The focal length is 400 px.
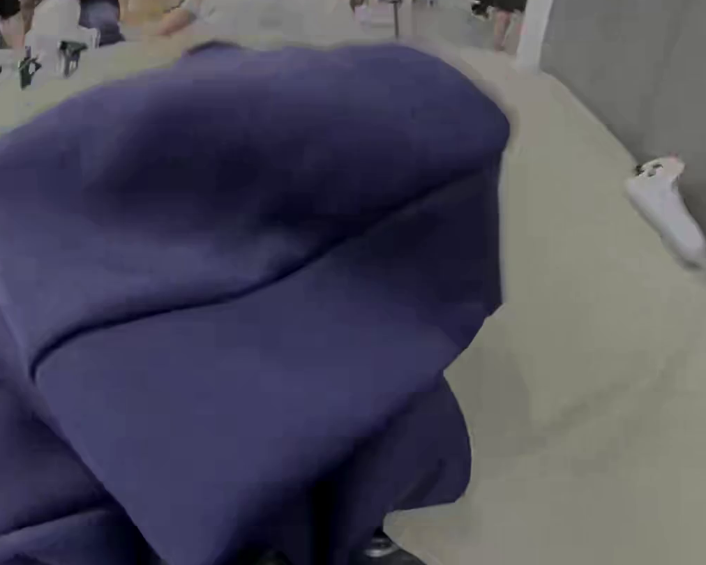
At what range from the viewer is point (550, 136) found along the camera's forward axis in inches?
16.11

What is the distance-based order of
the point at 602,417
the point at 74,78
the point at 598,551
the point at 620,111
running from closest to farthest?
1. the point at 598,551
2. the point at 602,417
3. the point at 620,111
4. the point at 74,78

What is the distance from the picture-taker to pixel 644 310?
21.8cm

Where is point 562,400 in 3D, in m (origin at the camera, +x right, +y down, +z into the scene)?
(0.101, 0.052, 0.167)

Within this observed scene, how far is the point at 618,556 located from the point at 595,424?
2.48 inches

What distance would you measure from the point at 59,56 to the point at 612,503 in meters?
1.051

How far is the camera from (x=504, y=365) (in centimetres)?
17.8

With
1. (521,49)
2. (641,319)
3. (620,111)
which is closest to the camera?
(641,319)

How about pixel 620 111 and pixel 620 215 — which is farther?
pixel 620 111

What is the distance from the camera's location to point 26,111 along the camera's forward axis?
0.470 m

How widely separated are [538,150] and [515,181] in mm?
95

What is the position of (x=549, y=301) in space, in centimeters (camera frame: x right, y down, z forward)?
(11.3, 0.8, 21.2)

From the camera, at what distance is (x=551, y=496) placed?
13.3cm

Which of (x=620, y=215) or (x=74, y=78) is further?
(x=74, y=78)

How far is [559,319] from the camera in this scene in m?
0.203

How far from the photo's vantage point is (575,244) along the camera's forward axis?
0.844 feet

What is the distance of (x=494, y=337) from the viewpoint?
19.0 cm

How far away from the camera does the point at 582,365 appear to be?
0.182 m

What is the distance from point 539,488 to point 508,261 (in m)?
0.138

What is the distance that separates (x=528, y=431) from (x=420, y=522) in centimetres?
6.4

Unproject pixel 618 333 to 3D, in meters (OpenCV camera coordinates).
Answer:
(0.157, 0.024, 0.200)

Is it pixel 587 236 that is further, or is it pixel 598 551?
pixel 587 236

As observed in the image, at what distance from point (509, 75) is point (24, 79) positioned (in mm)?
972
